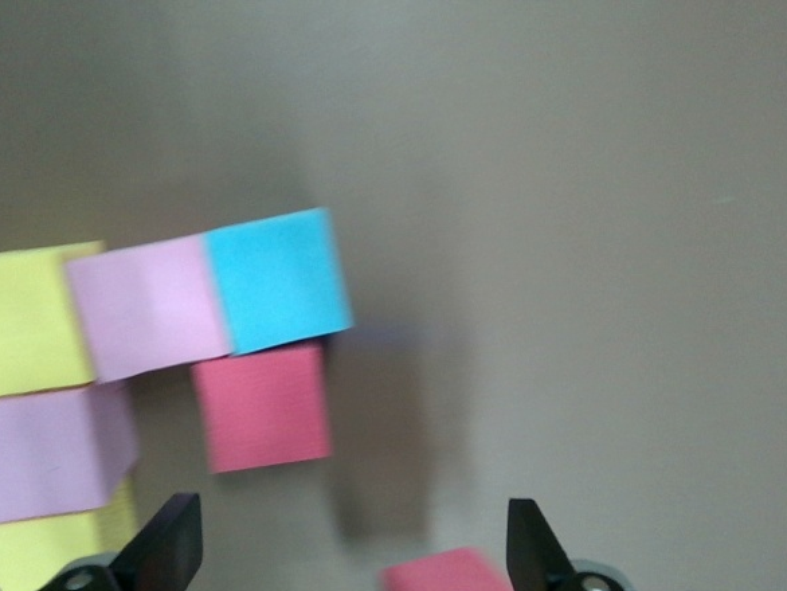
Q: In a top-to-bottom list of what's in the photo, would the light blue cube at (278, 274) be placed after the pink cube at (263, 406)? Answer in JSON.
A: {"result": "no"}
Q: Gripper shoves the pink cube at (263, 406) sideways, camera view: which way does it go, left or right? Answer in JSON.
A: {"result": "left"}
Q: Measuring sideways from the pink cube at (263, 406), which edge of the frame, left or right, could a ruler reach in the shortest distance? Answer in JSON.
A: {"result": "left"}
